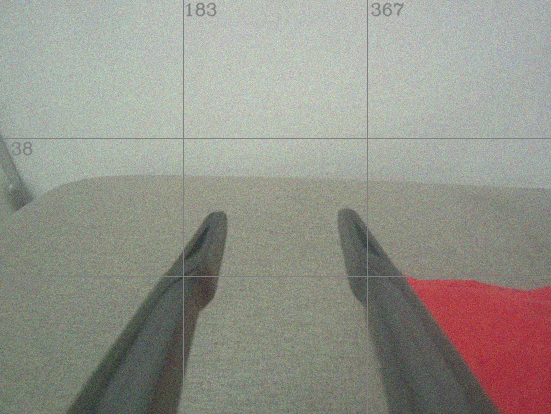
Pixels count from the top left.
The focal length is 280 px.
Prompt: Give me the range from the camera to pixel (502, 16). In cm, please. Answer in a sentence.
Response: The picture puts pixel (502, 16) at a depth of 50.7cm.

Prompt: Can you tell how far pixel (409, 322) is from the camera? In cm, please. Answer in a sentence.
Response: Pixel (409, 322) lies at roughly 6.1cm from the camera.

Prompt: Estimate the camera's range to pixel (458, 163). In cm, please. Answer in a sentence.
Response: Pixel (458, 163) has a depth from the camera of 67.8cm.

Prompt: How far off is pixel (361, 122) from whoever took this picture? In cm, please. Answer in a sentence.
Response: From where the picture was taken, pixel (361, 122) is about 63.2cm away.

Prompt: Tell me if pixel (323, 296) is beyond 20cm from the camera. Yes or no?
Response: Yes.

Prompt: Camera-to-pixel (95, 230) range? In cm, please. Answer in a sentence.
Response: Along the camera's viewing axis, pixel (95, 230) is 37.0cm out.

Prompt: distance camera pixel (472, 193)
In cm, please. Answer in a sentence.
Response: The distance between the camera and pixel (472, 193) comes out to 47.1cm.

